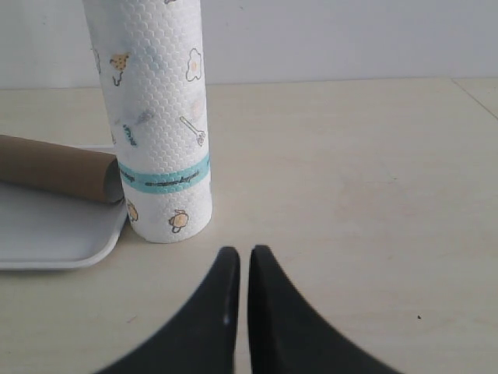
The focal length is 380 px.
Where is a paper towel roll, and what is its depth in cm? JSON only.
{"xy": [145, 40], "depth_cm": 26.3}
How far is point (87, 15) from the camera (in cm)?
26.8
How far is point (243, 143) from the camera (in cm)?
51.9
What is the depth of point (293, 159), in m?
0.49
